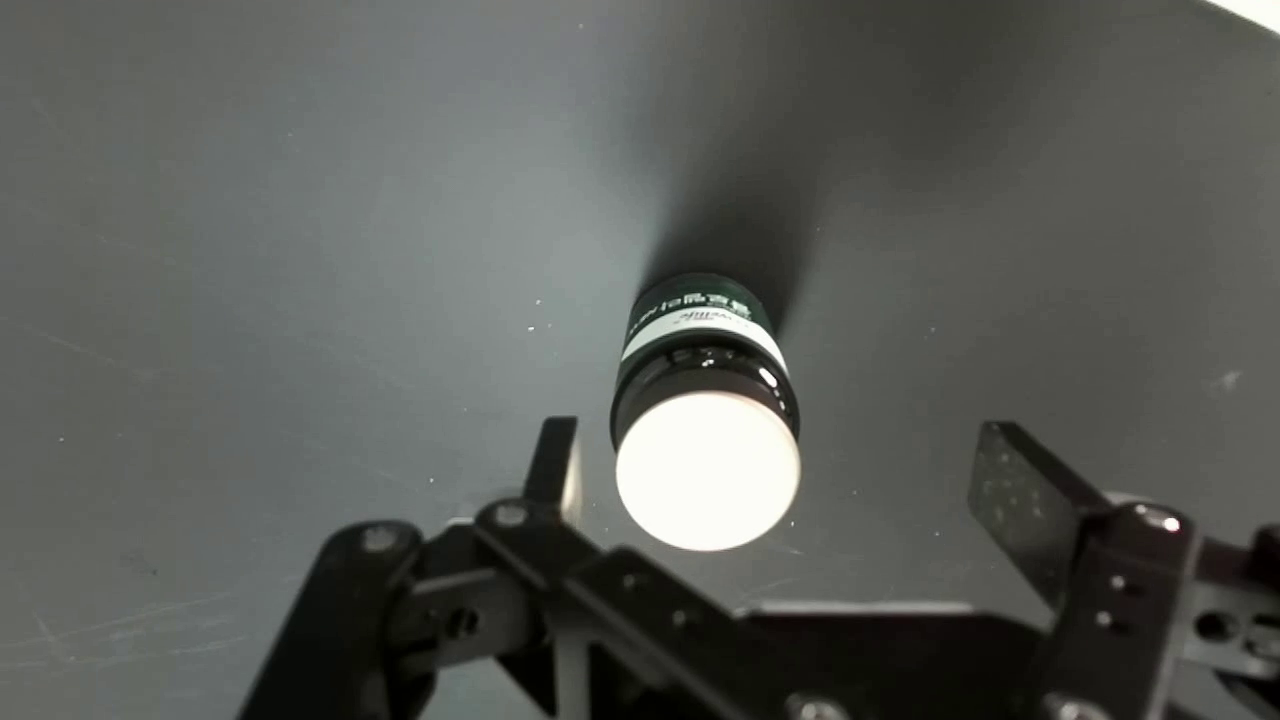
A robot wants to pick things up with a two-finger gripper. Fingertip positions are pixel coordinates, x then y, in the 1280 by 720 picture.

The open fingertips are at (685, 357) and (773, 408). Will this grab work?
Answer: No

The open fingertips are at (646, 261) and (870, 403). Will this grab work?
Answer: No

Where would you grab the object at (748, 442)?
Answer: [[588, 426], [826, 412]]

